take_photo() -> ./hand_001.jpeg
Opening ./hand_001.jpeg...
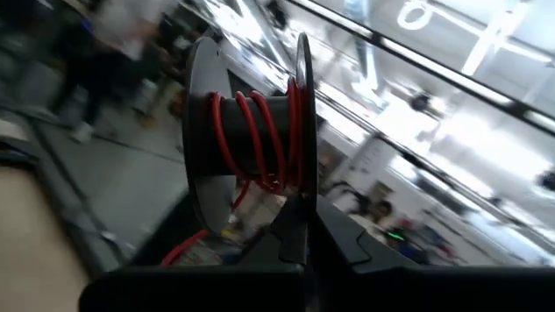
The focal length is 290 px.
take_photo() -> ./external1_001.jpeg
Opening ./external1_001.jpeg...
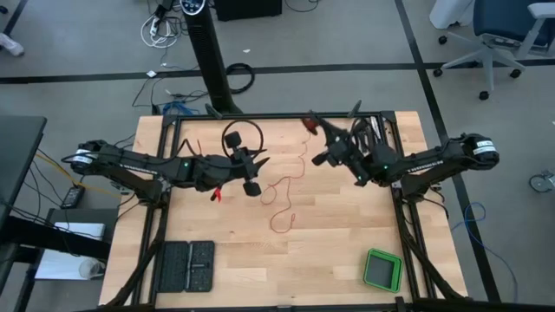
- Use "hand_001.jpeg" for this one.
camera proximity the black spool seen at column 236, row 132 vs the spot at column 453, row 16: the black spool seen at column 236, row 132
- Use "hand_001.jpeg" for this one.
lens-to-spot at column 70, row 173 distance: 2.11 m
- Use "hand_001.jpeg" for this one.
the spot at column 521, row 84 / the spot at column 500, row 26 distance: 0.60 m
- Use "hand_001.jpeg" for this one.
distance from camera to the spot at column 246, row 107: 0.12 m
